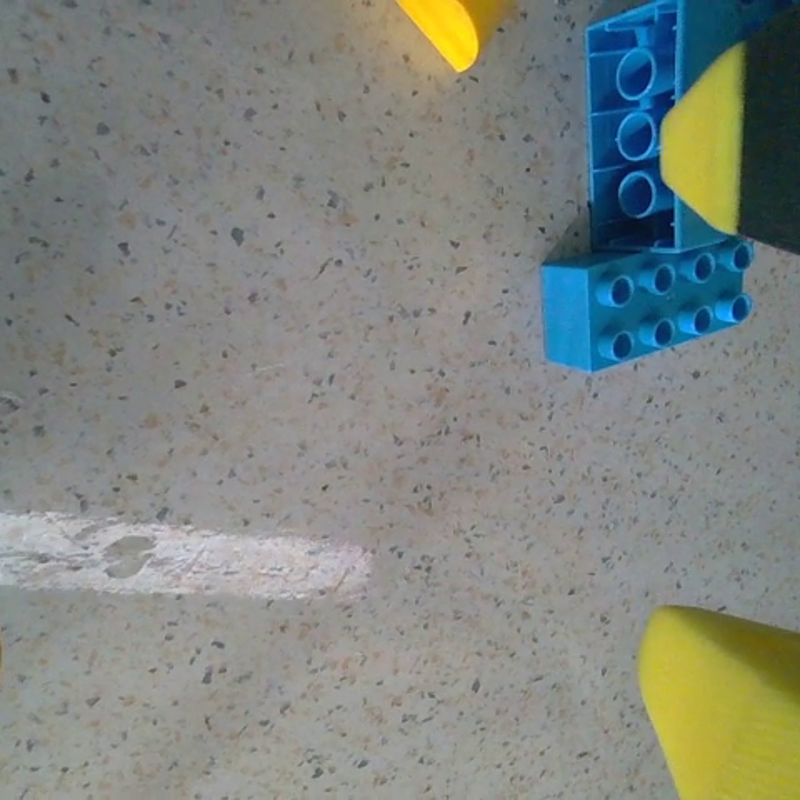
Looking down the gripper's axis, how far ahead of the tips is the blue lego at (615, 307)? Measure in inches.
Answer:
4.4 in
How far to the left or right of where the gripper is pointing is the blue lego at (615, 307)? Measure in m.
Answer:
right 0.086 m
